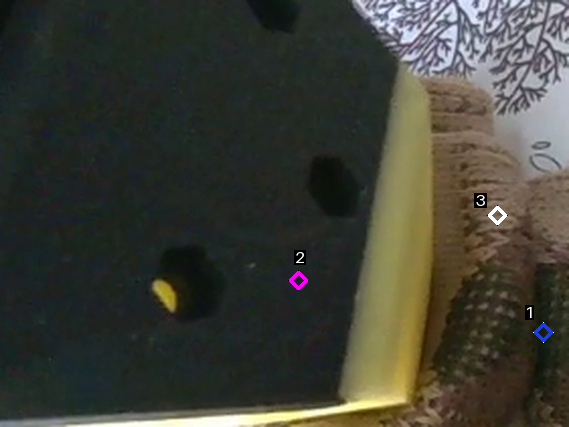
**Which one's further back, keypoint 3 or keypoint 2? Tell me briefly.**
When keypoint 3 and keypoint 2 are compared by camera distance, the farther is keypoint 3.

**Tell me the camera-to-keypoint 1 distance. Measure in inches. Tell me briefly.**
Measured from the camera, keypoint 1 is 3.9 inches away.

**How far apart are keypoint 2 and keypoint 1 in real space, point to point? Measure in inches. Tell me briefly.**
As the crow flies, keypoint 2 to keypoint 1 is 1.9 inches.

